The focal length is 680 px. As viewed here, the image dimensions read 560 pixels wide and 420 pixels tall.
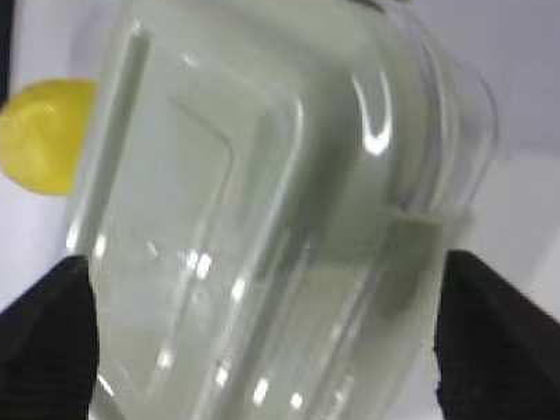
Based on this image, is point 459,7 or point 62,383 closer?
point 62,383

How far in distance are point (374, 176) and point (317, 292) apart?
26 millimetres

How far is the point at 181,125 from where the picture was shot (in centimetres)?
15.1

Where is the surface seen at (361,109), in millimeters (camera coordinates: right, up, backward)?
(14, 17, -118)

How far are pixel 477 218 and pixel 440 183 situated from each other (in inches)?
2.05

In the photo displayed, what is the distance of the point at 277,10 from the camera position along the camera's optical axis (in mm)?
130

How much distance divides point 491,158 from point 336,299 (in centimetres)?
6.4

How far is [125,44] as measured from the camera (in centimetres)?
16.3

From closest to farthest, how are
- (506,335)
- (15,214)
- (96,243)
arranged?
(506,335) < (96,243) < (15,214)

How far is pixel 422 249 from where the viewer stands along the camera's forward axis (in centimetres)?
12.6

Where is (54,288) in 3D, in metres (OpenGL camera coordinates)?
(-0.035, -0.012, -0.106)

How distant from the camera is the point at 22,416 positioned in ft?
0.300

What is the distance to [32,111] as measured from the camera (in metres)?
0.248

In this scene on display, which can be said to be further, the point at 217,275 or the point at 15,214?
the point at 15,214

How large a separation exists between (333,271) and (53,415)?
53 mm

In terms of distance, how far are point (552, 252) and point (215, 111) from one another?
0.084m

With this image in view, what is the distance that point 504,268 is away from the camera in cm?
16.8

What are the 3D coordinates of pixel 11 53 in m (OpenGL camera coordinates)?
(-0.147, 0.086, -0.366)

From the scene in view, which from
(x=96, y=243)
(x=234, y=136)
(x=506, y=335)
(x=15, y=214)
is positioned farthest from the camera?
(x=15, y=214)

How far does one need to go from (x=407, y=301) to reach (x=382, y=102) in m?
0.040

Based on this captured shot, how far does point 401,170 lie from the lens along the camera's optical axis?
0.117 metres

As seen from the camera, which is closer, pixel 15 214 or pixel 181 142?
pixel 181 142

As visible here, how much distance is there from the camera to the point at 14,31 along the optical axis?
0.363 m
